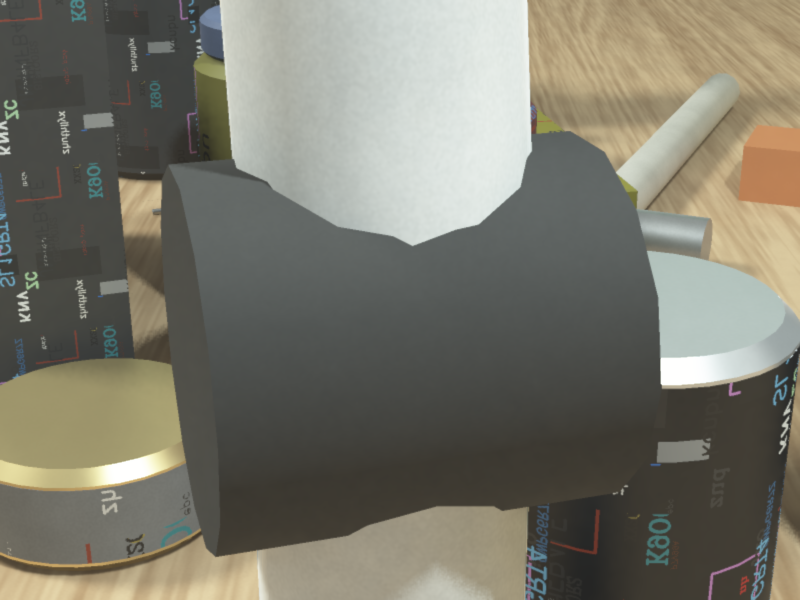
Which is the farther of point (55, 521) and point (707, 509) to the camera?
point (55, 521)

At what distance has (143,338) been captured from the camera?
1.825 feet

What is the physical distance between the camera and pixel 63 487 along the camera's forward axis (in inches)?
15.00

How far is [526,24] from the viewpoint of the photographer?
0.618 ft

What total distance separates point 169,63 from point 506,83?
0.584 m

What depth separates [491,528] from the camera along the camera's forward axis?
0.639ft

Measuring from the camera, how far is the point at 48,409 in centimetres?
41.9

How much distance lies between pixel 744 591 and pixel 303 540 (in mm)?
150

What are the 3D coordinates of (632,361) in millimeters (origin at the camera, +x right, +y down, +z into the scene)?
(32, 8, 181)

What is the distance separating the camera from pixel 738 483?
0.938ft

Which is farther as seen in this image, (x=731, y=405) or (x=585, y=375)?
(x=731, y=405)

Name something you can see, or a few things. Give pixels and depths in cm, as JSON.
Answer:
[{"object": "can", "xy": [92, 466], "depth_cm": 38.4}]

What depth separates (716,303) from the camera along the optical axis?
0.988ft

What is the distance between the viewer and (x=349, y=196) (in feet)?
0.572

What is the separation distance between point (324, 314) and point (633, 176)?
0.534 meters

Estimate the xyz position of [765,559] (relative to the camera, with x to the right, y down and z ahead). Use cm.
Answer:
(8.5, 6.0, 30.4)

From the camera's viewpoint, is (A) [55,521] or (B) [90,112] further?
(B) [90,112]

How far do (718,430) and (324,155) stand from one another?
138 millimetres
